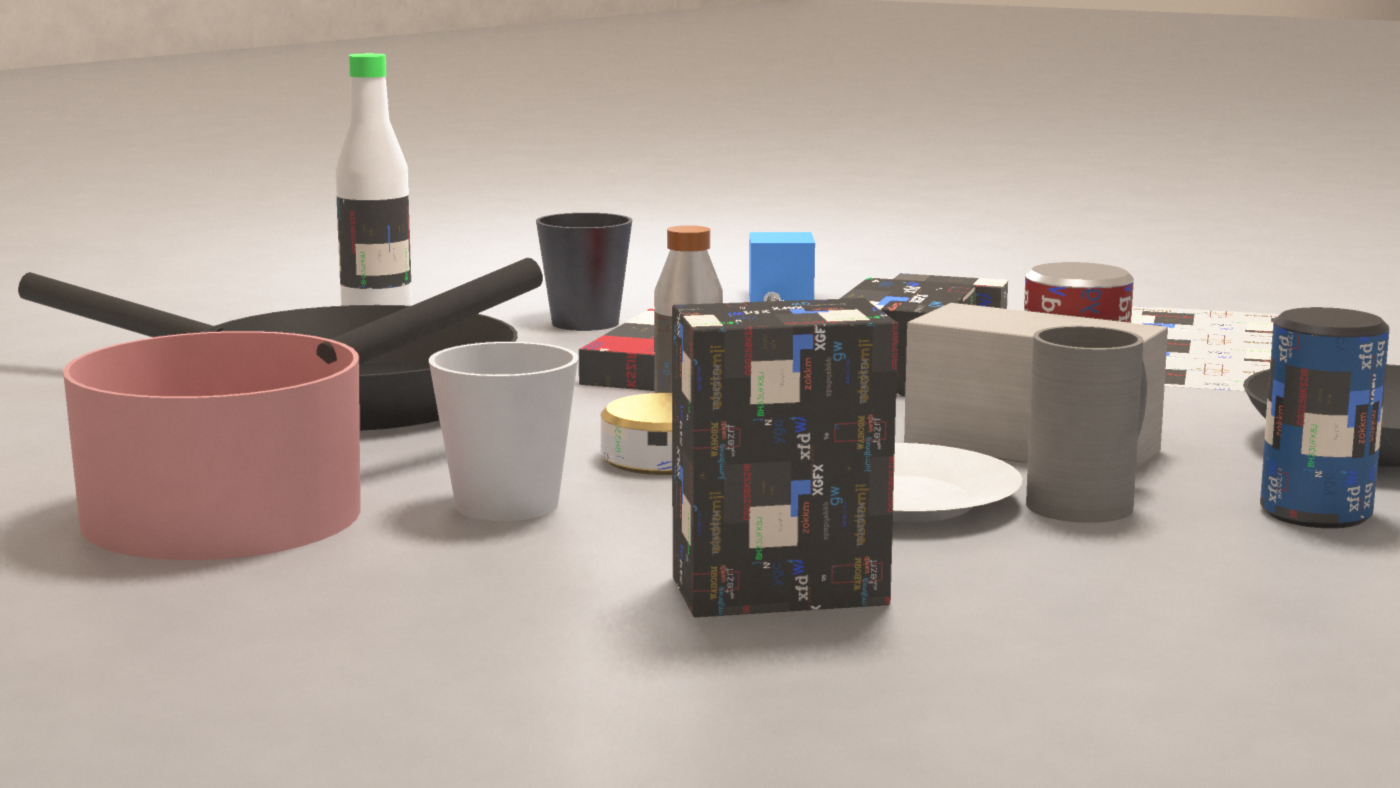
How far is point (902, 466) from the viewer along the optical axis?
129.6 centimetres

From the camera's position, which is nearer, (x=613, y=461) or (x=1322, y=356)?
(x=1322, y=356)

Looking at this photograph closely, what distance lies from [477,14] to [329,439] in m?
4.194

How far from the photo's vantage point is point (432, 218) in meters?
2.288

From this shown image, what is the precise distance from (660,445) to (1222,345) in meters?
0.596

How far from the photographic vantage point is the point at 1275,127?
3.154 metres

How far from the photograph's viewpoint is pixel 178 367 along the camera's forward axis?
1269 mm

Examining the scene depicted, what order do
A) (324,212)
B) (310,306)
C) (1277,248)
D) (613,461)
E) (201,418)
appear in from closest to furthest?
(201,418) → (613,461) → (310,306) → (1277,248) → (324,212)

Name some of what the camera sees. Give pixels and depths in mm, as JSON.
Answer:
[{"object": "pot", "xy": [238, 444], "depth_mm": 1126}, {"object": "cup", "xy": [505, 425], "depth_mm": 1186}]

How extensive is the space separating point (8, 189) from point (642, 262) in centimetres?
92.9

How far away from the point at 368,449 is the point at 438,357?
16.1 centimetres

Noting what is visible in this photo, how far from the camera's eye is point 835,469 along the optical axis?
1.046 meters

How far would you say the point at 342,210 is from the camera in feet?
5.521

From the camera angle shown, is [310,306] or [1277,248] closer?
[310,306]

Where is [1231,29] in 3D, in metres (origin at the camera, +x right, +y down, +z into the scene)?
(1.378, -0.945, 5.238)

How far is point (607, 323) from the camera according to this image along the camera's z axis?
1.725 meters

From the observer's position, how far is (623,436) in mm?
1303

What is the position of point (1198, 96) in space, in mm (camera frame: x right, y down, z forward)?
(889, -531, 3606)
